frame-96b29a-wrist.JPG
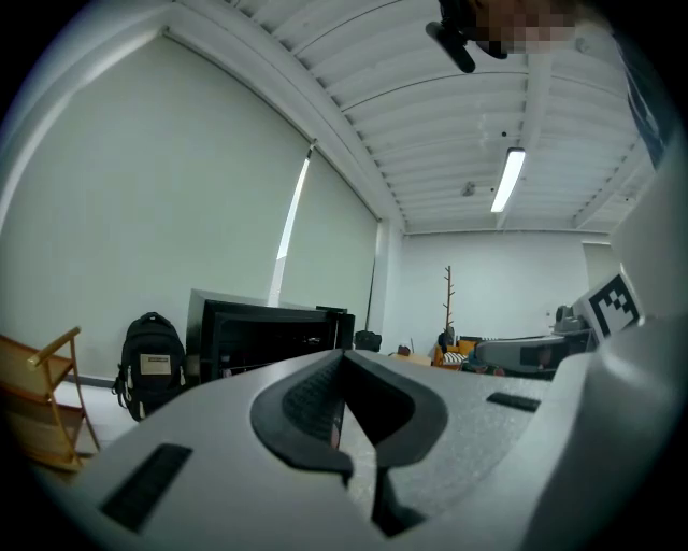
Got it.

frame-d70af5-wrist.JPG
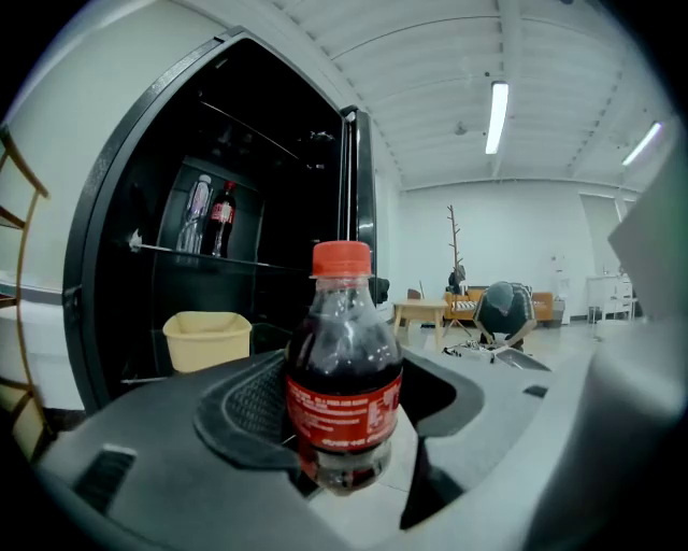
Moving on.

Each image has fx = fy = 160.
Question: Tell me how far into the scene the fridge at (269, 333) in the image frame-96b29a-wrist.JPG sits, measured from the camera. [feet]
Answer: 2.0ft

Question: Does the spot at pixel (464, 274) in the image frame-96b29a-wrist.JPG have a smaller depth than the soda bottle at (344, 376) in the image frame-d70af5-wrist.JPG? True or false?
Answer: False

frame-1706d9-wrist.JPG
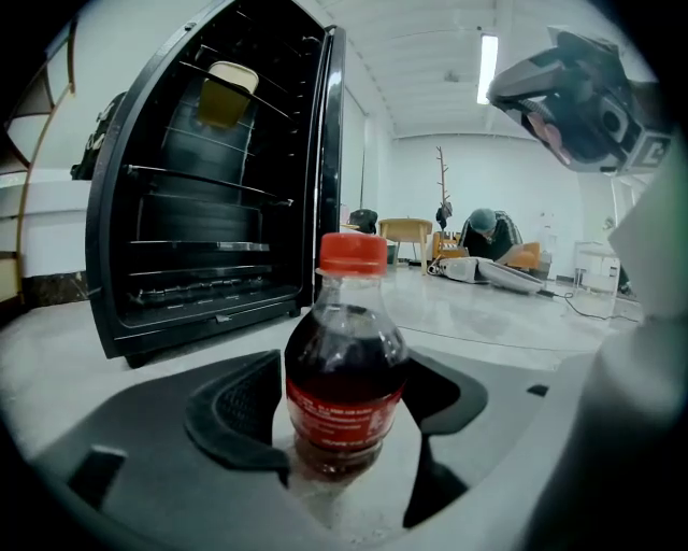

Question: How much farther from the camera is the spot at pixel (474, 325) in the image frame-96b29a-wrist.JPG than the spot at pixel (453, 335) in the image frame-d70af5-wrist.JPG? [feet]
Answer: 2.3ft

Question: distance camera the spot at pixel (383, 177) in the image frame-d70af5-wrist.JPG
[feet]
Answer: 8.4ft

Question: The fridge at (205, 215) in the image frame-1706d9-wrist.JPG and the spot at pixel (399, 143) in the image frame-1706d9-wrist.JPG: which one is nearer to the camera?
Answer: The fridge at (205, 215) in the image frame-1706d9-wrist.JPG

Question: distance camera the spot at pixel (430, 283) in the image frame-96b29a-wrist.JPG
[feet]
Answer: 10.1ft

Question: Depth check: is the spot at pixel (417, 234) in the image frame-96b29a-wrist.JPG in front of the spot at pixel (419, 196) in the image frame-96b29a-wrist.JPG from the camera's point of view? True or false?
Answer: False

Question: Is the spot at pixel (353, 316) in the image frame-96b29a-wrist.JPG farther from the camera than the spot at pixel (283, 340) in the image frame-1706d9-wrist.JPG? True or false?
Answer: True

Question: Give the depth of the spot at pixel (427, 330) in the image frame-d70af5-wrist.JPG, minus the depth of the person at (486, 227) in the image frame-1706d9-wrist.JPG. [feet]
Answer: 3.3ft

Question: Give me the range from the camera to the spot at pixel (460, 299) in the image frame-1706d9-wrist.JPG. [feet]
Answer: 1.8ft

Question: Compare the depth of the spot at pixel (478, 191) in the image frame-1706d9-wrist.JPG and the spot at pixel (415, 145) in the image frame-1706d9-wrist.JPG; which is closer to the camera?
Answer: The spot at pixel (478, 191) in the image frame-1706d9-wrist.JPG

